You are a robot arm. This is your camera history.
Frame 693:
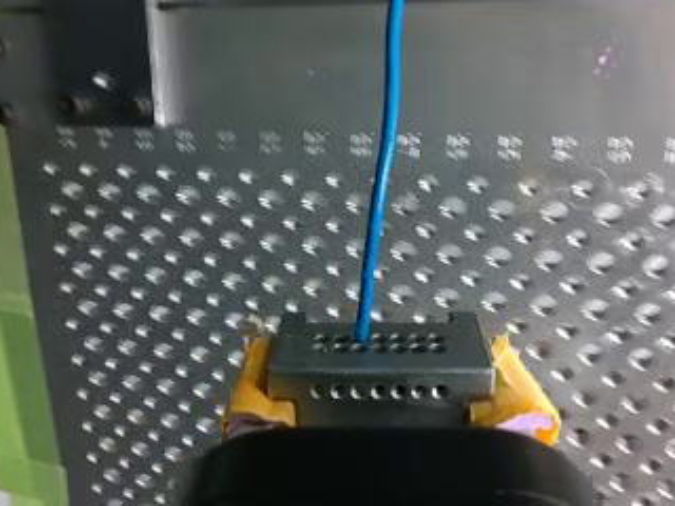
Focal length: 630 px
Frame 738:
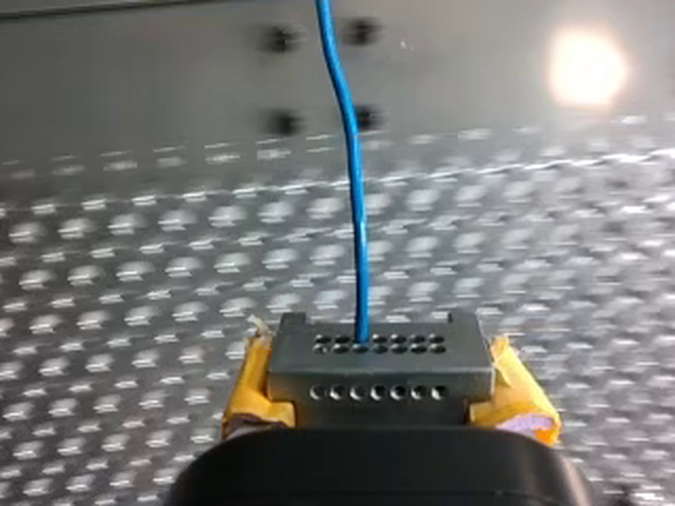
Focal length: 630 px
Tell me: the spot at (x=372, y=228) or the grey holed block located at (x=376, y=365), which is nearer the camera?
The grey holed block located at (x=376, y=365)

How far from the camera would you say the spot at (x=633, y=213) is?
0.259 m

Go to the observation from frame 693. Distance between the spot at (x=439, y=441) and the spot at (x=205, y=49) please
0.228 m

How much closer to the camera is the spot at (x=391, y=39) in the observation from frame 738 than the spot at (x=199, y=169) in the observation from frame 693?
0.048 m

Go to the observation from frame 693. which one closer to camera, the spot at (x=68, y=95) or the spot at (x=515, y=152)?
The spot at (x=515, y=152)

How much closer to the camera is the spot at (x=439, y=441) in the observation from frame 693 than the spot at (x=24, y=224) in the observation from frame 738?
0.180 m

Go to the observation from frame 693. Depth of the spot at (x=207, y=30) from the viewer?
0.268 m

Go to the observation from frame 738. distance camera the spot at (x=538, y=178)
0.255 m

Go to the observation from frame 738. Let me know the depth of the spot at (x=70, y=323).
0.276 m

